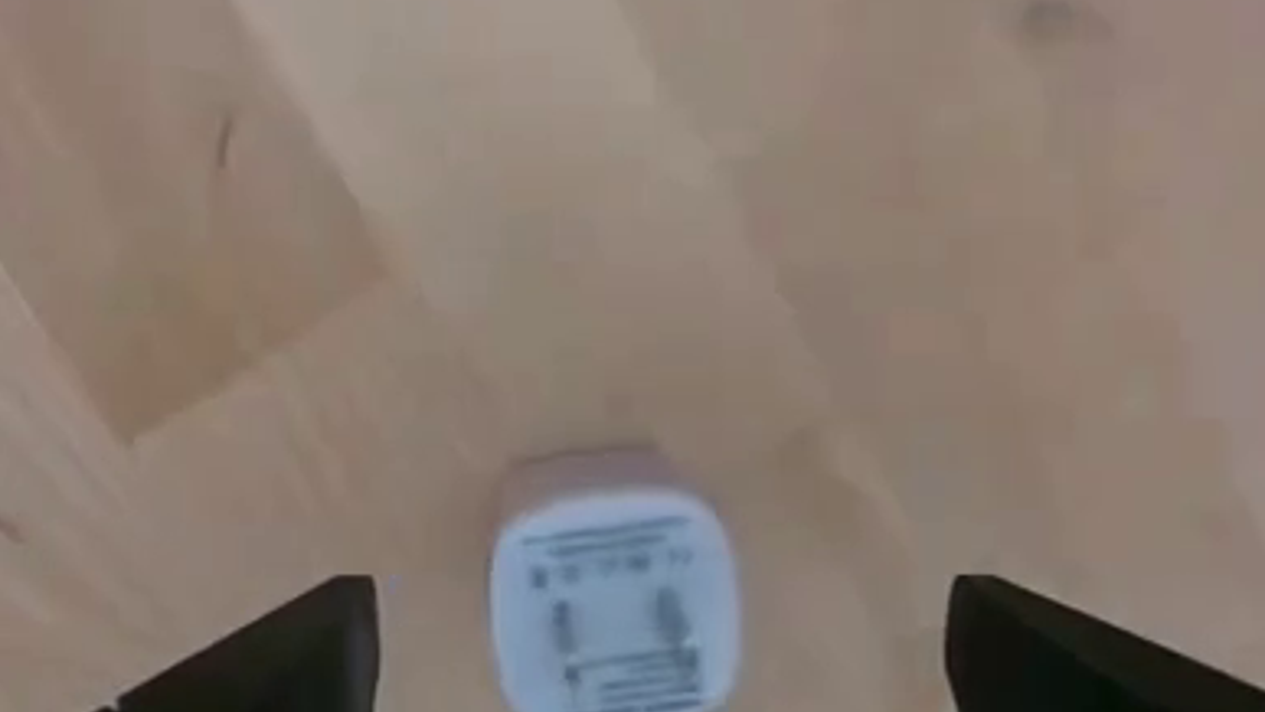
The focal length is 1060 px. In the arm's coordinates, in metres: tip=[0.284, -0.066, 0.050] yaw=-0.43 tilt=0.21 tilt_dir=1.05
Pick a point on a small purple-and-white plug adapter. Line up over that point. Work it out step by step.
Small purple-and-white plug adapter: at (619, 625)
Going straight down, the gripper lands at: (648, 575)
Error right in the picture ≈ -0.004 m
Error up in the picture ≈ -0.006 m
Picture right, in the arm's axes = (cos(yaw), sin(yaw)) = (cos(-0.43), sin(-0.43)) = (0.909, -0.417)
Picture up, in the arm's axes = (-sin(yaw), cos(yaw)) = (0.417, 0.909)
Move = error right × picture right + error up × picture up = -0.004 × (0.909, -0.417) + (-0.006) × (0.417, 0.909) = (-0.006, -0.004) m
New position = tip + move = (0.284, -0.066) + (-0.006, -0.004) = (0.278, -0.070) m
Distance to move = √((-0.006)² + (-0.004)²) = 0.007 m
Lined up to begin with (within 0.02 m)? 0.007 < 0.02, so yes
